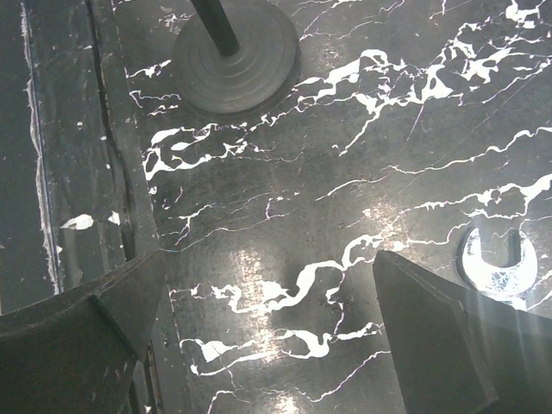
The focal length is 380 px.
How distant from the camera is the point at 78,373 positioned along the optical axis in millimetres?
89

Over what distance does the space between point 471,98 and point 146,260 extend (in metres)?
0.260

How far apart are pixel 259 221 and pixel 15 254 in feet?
0.714

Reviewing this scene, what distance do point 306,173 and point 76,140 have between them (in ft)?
0.692

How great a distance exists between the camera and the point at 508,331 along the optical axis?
0.227 ft

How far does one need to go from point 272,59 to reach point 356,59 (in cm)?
6.8

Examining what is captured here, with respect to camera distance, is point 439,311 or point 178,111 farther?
point 178,111

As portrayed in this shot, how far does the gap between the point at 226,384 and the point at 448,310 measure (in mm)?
223

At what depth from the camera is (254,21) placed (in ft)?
1.055

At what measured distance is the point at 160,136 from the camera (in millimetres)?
317

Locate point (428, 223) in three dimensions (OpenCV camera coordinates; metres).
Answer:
(0.108, 0.012, 0.266)

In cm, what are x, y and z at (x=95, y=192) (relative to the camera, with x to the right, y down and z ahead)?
(-15.6, -1.2, 32.1)

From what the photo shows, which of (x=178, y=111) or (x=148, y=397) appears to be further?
(x=178, y=111)

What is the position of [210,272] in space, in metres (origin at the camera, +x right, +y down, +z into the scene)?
(-0.051, 0.051, 0.288)

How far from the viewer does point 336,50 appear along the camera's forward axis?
0.994 feet

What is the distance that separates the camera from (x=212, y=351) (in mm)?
276

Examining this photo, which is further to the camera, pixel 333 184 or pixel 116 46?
pixel 116 46

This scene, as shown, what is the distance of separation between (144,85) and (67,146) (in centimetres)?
8.8

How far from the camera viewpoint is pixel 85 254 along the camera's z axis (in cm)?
31.1

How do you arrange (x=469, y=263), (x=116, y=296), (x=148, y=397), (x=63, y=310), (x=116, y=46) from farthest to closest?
(x=116, y=46) > (x=148, y=397) > (x=469, y=263) > (x=116, y=296) > (x=63, y=310)

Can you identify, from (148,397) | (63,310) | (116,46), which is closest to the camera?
(63,310)

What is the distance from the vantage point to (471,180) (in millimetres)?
267

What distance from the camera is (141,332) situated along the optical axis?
12.7 centimetres
